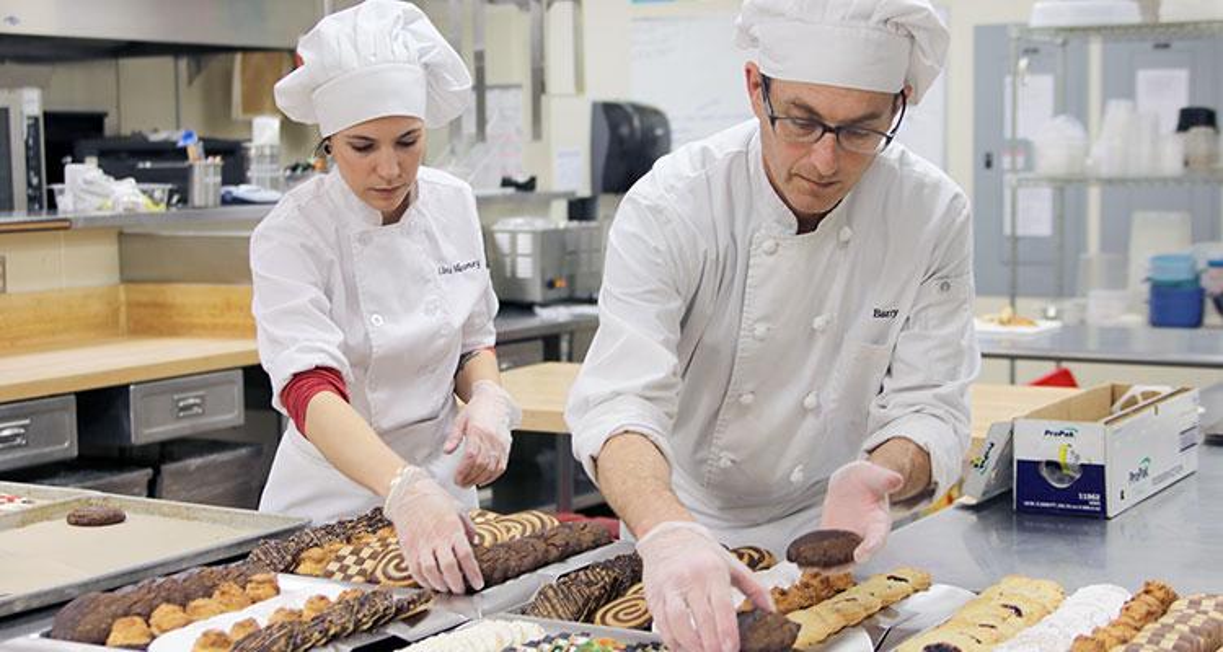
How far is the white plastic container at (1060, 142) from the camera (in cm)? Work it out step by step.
Endpoints: (1060, 114), (1060, 177)
Real size ≈ 23.9 cm
Size in pixels = 177 − 114 = 63 px
Focal length ≈ 1610 px
Distance from the camera = focal length × real size / size in pixels = 1610 × 23.9 / 63 = 610.8 cm
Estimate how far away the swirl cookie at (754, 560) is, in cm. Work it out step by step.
Endpoints: (730, 551), (778, 561)
Real size ≈ 6.7 cm
Size in pixels = √((778 − 730)² + (561 − 551)²) = 49 px
Distance from the camera = focal length × real size / size in pixels = 1610 × 6.7 / 49 = 220.1 cm
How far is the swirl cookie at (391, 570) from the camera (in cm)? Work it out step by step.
Endpoints: (370, 579), (414, 579)
Real size ≈ 5.7 cm
Size in pixels = 414 − 370 = 44 px
Distance from the camera = focal length × real size / size in pixels = 1610 × 5.7 / 44 = 208.6 cm
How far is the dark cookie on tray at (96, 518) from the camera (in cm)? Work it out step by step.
Endpoints: (66, 516), (127, 516)
Real size ≈ 9.2 cm
Size in pixels = 127 − 66 = 61 px
Distance from the camera = focal length × real size / size in pixels = 1610 × 9.2 / 61 = 242.8 cm
